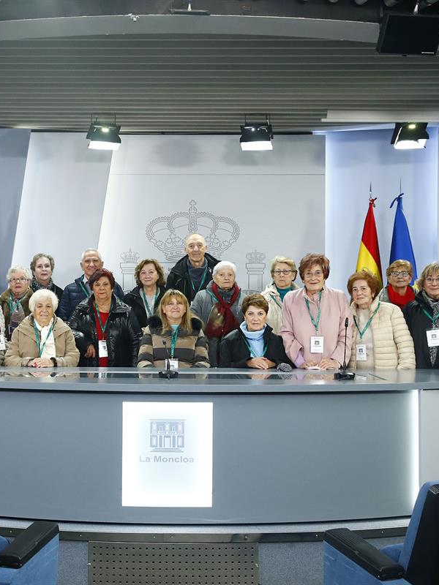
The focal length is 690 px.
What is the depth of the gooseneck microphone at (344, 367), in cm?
385.2
